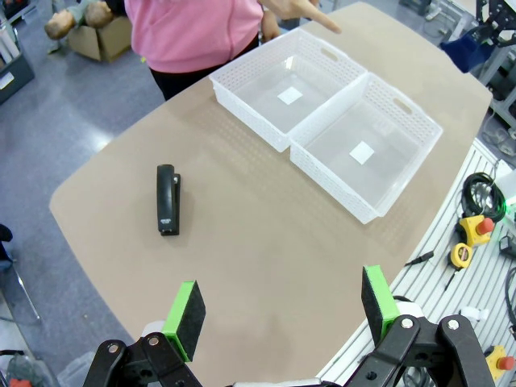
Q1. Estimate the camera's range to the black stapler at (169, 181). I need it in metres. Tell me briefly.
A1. The camera sees the black stapler at (169, 181) at a depth of 0.479 metres.

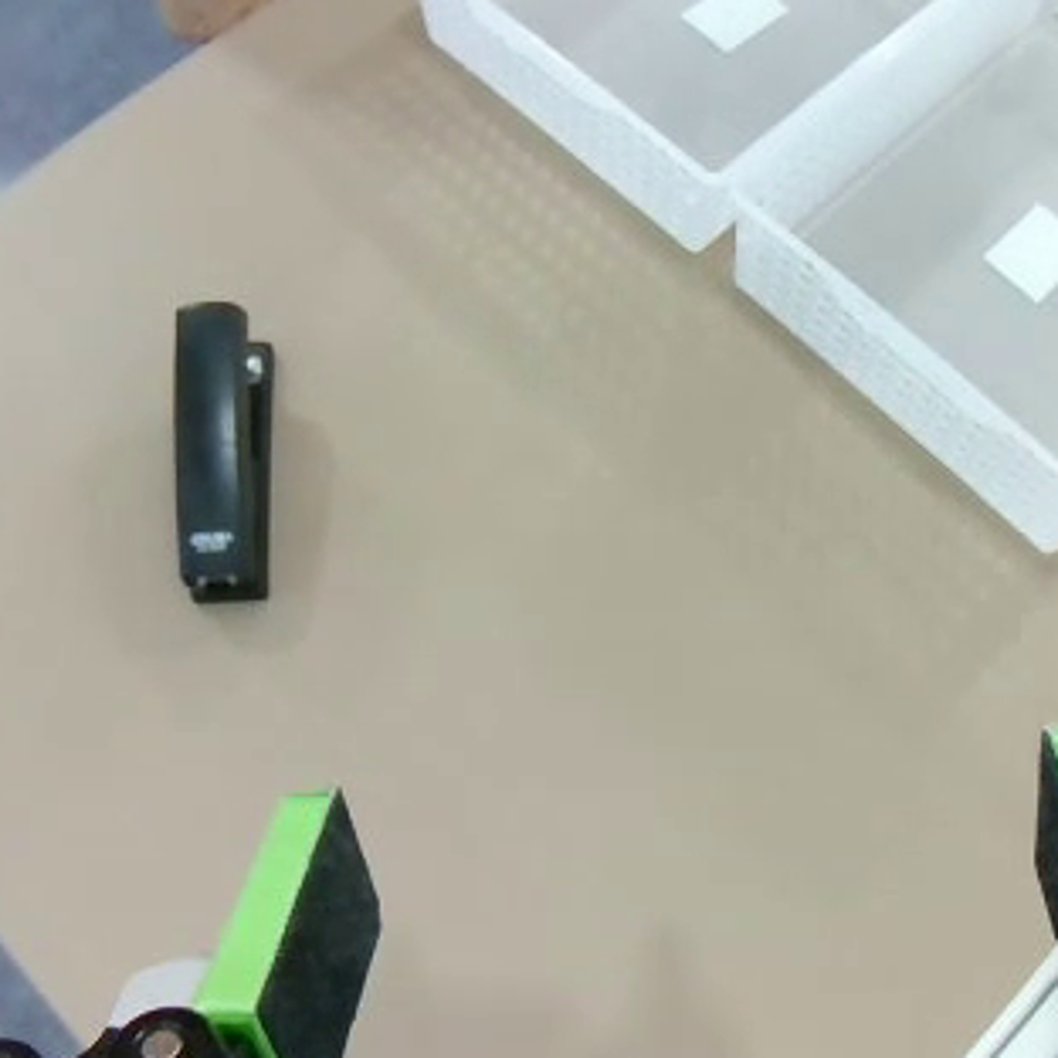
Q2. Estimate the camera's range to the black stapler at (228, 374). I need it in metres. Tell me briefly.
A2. The camera sees the black stapler at (228, 374) at a depth of 0.479 metres.

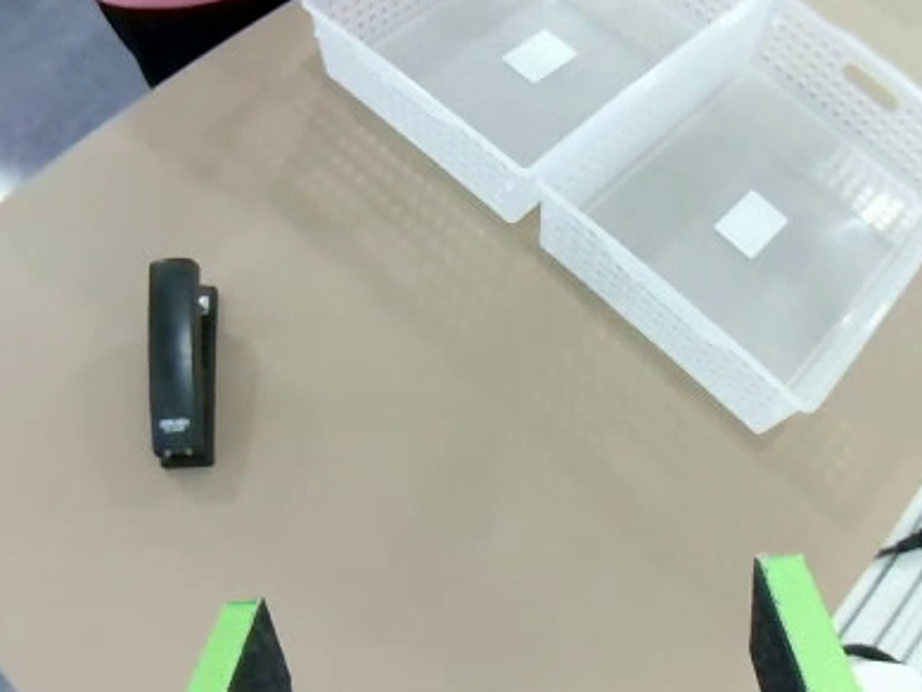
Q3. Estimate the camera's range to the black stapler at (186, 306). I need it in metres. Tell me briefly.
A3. The camera sees the black stapler at (186, 306) at a depth of 0.479 metres.

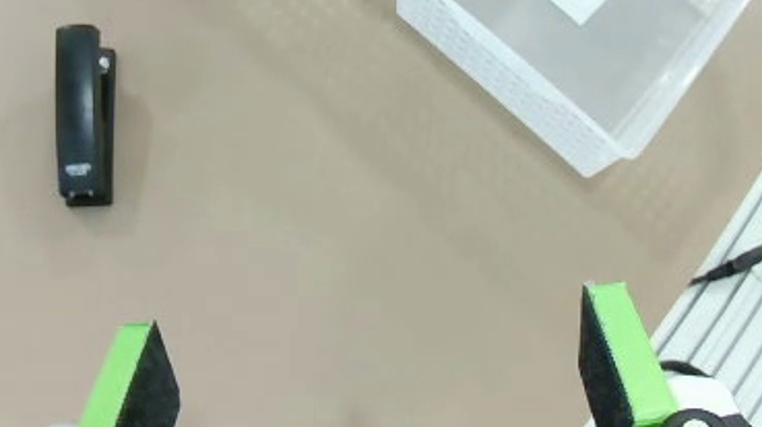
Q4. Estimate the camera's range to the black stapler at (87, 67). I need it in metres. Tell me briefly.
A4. The camera sees the black stapler at (87, 67) at a depth of 0.479 metres.

